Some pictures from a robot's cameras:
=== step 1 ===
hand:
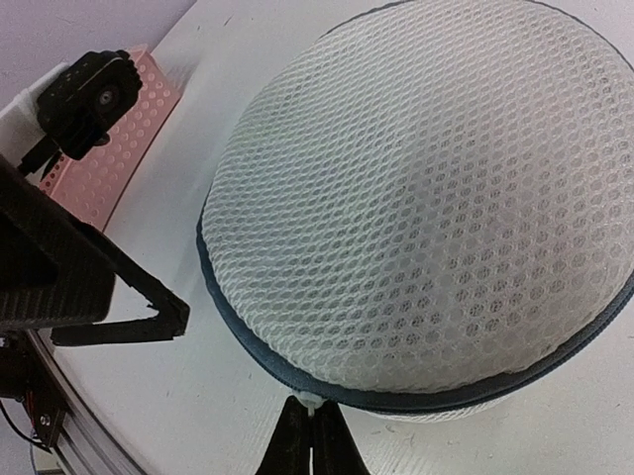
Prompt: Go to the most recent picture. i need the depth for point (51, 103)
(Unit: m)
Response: 0.110

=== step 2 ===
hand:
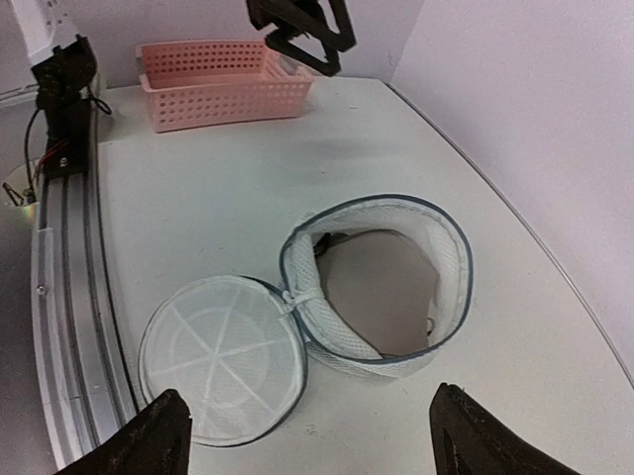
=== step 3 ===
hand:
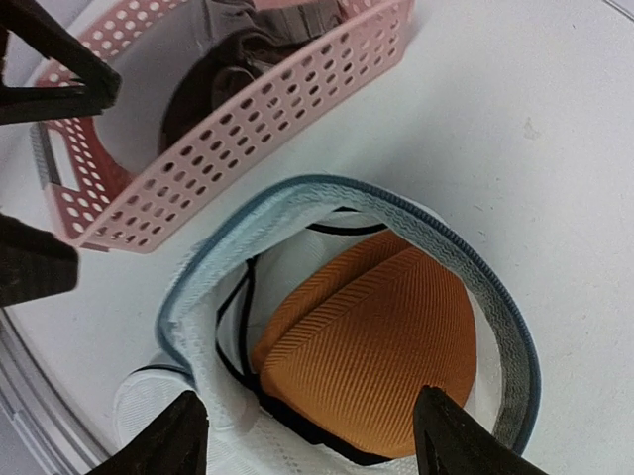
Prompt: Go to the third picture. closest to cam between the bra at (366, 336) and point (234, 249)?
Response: point (234, 249)

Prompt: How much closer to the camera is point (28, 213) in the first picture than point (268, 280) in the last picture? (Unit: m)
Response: 0.167

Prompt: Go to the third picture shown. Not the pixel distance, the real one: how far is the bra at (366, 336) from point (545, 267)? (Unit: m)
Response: 0.161

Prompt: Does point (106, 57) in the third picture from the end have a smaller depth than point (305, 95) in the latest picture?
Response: yes

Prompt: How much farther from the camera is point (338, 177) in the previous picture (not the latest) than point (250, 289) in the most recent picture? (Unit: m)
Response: 0.292

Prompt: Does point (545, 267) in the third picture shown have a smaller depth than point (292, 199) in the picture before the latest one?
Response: yes

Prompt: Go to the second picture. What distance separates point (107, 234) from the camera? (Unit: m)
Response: 0.358

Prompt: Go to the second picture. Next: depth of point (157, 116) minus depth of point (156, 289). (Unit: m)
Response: 0.130

